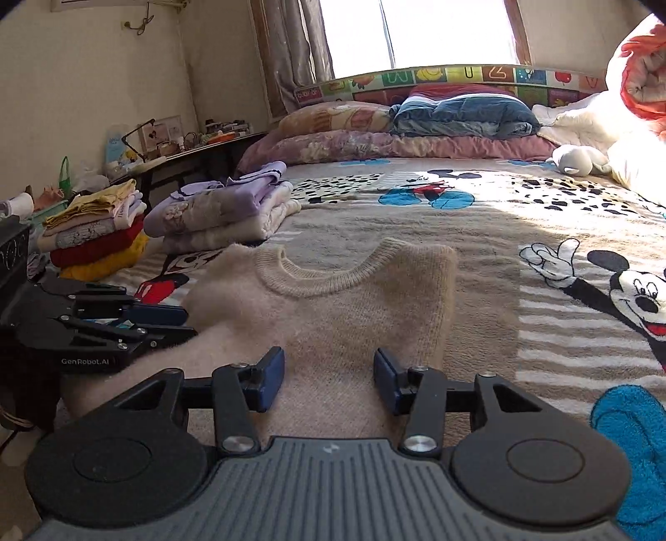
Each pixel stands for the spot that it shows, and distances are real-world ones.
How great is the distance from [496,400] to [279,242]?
1.292ft

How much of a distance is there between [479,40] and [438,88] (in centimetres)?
39.5

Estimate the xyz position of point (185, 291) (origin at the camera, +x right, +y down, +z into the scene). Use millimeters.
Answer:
(-176, 13, 351)

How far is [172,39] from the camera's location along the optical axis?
1607 millimetres

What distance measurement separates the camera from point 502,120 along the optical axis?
86.2cm

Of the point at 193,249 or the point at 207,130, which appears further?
the point at 207,130

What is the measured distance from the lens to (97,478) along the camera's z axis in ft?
0.118

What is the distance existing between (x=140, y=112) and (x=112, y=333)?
2158 millimetres

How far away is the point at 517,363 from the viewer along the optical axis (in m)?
0.175

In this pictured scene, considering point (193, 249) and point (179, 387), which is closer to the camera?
point (179, 387)

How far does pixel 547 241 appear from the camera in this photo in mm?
307

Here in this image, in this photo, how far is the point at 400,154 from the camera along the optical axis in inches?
40.53

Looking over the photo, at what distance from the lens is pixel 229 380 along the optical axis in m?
0.085

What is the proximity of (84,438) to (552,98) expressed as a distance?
1691 millimetres

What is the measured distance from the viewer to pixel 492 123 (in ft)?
2.899

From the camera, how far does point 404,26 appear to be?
1161 mm

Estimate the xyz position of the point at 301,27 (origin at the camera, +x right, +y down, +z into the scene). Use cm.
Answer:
(-14.8, -137.0, 126.0)

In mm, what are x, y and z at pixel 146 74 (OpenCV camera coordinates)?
(-1279, -1447, 1534)

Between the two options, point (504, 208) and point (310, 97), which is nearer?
point (504, 208)

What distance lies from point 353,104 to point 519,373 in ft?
4.540

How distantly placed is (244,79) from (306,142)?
3.264 feet

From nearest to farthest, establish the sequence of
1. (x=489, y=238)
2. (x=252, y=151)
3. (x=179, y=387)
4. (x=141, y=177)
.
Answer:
(x=179, y=387)
(x=489, y=238)
(x=141, y=177)
(x=252, y=151)

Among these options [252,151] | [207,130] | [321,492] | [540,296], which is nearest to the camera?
[321,492]
